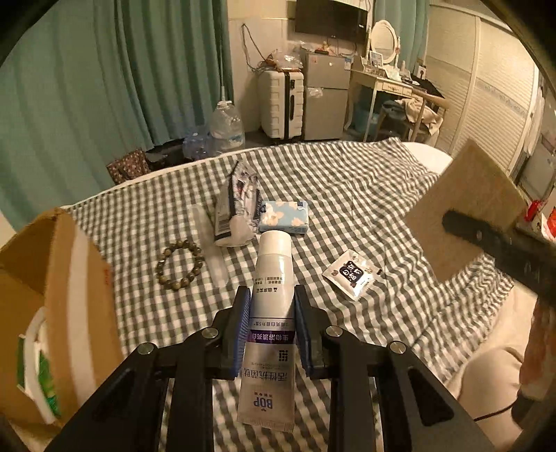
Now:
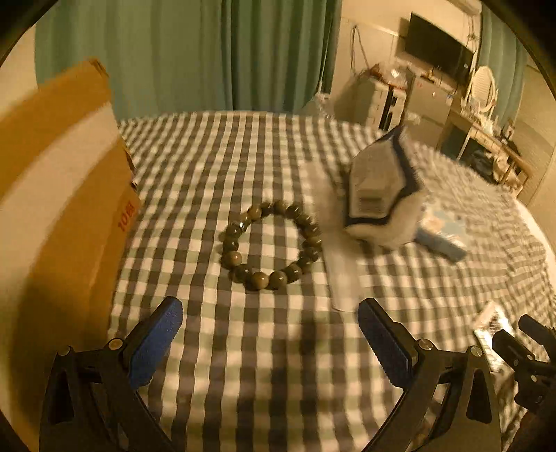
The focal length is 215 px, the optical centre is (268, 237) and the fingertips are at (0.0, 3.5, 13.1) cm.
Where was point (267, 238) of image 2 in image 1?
[176, 263]
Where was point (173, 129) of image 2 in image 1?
[109, 207]
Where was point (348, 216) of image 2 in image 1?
[215, 235]
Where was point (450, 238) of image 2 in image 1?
[289, 223]
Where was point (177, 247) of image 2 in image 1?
[137, 283]
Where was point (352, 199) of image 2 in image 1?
[216, 223]
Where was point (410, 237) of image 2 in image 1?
[253, 235]
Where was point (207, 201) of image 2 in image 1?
[143, 252]
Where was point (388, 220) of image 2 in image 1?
[231, 233]
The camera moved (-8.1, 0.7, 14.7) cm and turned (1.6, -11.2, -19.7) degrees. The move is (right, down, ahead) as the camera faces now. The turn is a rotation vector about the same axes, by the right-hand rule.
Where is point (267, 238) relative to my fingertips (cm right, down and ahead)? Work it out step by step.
Match in image 1: (176, 263)
Lens distortion: too large to triangulate
Depth ≈ 16.2 cm
Right of the camera = (x − centre x) × depth / focal length = (267 − 268) × 16.2 / 215 = -0.1 cm
Down from the camera = (y − centre y) × depth / focal length = (238 − 237) × 16.2 / 215 = 0.1 cm
Offset = (right, down, depth) − fingertips = (-0.1, 0.1, 16.2) − (0.0, 3.5, 13.1) = (-0.1, -3.4, 3.1) cm
Would closing now pinch that exact spot? no
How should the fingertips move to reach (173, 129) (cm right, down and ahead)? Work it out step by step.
Match in image 1: (109, 207)
Lens distortion: too large to triangulate
Depth ≈ 25.8 cm
Right of the camera ≈ -13.7 cm
Down from the camera ≈ -15.6 cm
Offset = (right, down, depth) − fingertips = (-13.7, -15.6, 25.8) − (0.0, 3.5, 13.1) = (-13.7, -19.1, 12.7) cm
Would closing now pinch that exact spot? no
